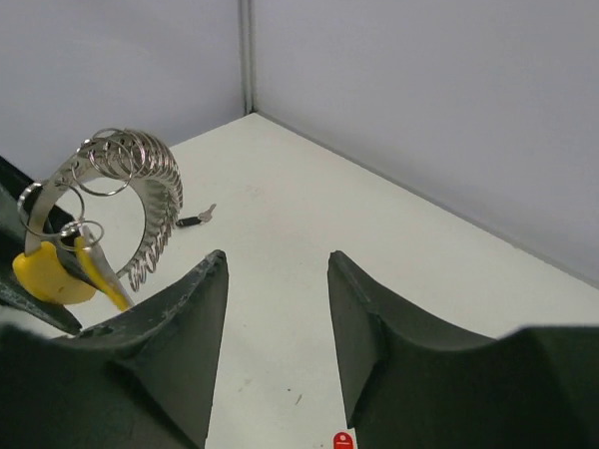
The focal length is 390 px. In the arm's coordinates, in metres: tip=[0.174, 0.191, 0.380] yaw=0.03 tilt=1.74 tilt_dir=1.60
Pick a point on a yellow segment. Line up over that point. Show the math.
Yellow segment: at (39, 271)
Where the gripper would land: below the picture
Gap right in the picture ≈ -0.099 m
Gap up in the picture ≈ 0.003 m
Picture right, in the arm's axes = (cos(yaw), sin(yaw)) = (cos(0.03), sin(0.03)) = (1.000, 0.030)
Picture up, in the arm's axes = (-sin(yaw), cos(yaw)) = (-0.030, 1.000)
Move = gap right × picture right + gap up × picture up = -0.099 × (1.000, 0.030) + 0.003 × (-0.030, 1.000) = (-0.099, 0.000) m
Goal = tip + move = (0.174, 0.191) + (-0.099, 0.000) = (0.075, 0.191) m
Length of the move = √((-0.099)² + 0.000²) = 0.099 m
Lined up to begin with (within 0.02 m)? 0.099 ≥ 0.02, so no
